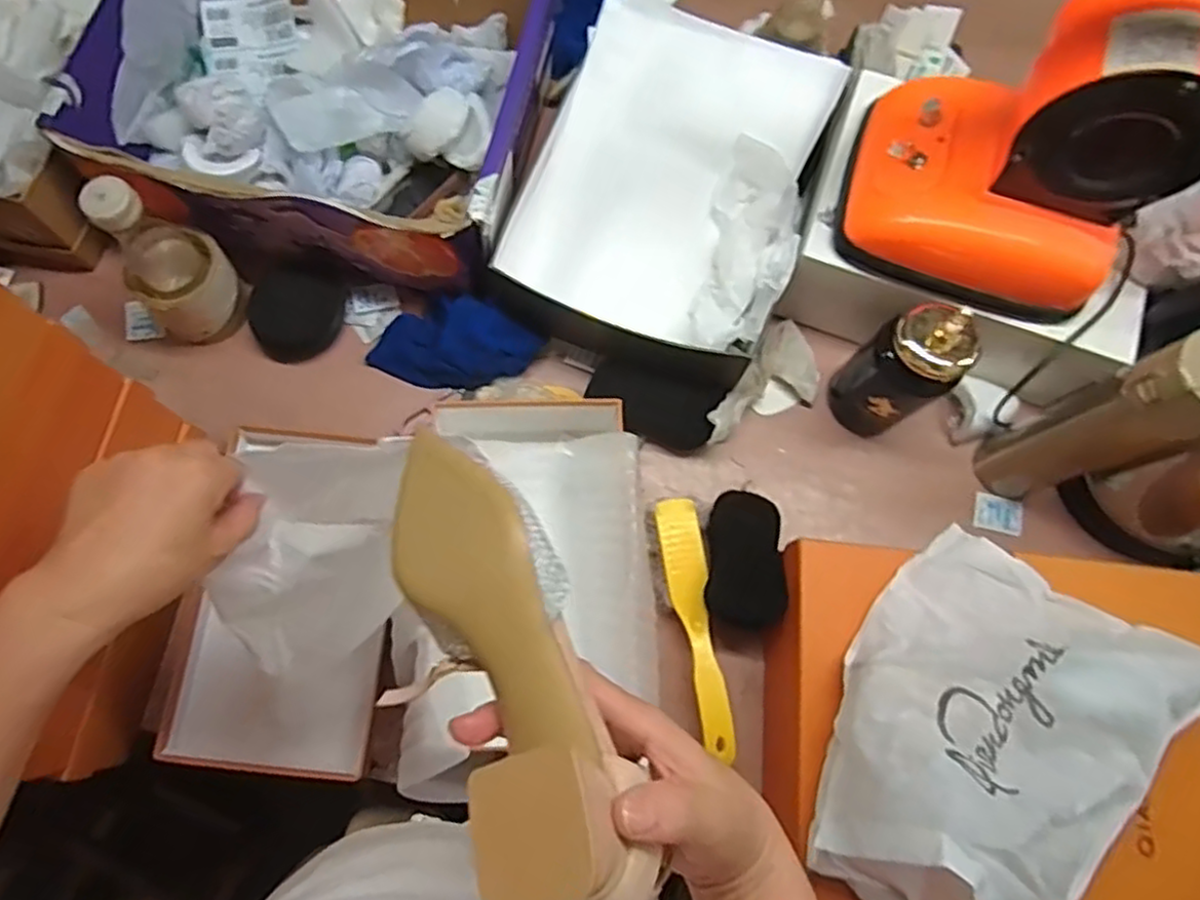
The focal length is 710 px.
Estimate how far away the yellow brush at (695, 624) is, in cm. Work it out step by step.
Edge pixels: (671, 498), (722, 763)
Actual size across the view ≈ 23.8 cm
Apparent size = √((722 − 671)² + (763 − 498)²) = 270 px
Depth = focal length × actual size ÷ apparent size = 710 × 23.8 ÷ 270 = 62.6 cm
